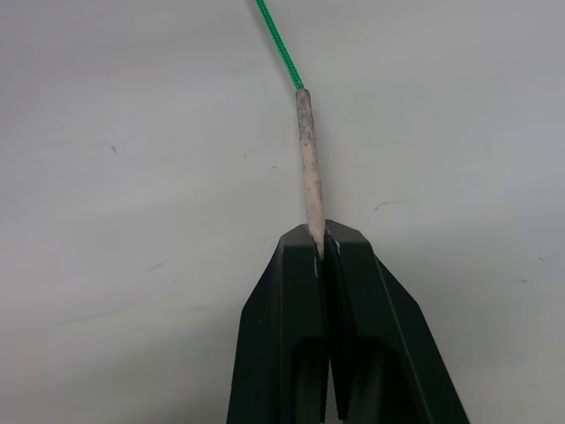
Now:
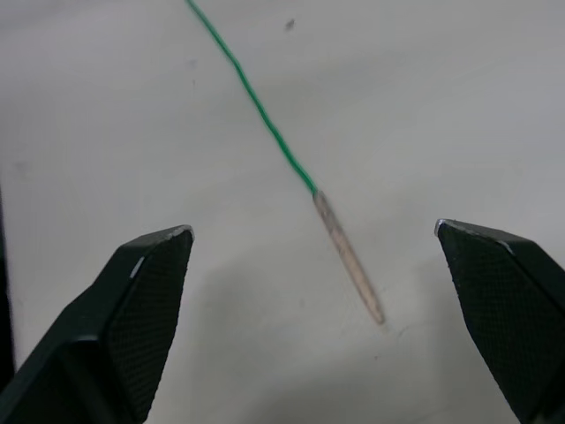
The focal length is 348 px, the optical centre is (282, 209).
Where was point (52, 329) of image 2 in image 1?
on the gripper
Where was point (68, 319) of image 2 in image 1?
on the gripper
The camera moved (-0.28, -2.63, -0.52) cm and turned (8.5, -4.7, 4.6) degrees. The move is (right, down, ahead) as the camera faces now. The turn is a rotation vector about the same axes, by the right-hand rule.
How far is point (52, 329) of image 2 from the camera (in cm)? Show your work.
In image 1: it moves with the camera, so can't triangulate
Depth ≈ 5.7 cm
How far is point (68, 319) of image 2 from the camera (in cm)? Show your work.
In image 1: it moves with the camera, so can't triangulate
Depth ≈ 5.8 cm
